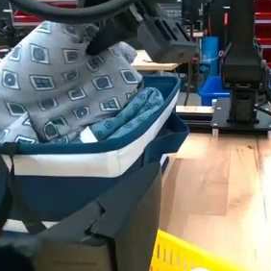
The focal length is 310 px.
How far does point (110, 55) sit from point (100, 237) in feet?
0.993

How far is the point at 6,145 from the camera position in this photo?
0.291 metres

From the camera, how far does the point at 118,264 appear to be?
70mm

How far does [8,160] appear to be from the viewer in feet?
0.982

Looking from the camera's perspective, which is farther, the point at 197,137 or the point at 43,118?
the point at 197,137

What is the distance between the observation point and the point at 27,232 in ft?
1.208

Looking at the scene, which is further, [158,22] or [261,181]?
[261,181]

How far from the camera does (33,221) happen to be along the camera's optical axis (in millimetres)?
342

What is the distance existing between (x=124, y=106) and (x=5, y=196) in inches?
5.79

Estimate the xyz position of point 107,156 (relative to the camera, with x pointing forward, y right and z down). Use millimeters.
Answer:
(282, -22, 18)

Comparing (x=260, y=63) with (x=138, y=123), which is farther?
(x=260, y=63)

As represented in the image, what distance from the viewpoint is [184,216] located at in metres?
0.384

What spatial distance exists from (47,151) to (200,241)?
187mm

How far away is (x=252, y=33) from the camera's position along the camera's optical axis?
1.642ft

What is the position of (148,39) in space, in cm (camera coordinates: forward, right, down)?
(26.2, 1.1, -8.0)

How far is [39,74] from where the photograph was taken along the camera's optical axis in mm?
332

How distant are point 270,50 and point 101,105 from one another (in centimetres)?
371.2

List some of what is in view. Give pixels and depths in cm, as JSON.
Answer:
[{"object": "basket", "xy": [29, 165], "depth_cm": 29.7}]
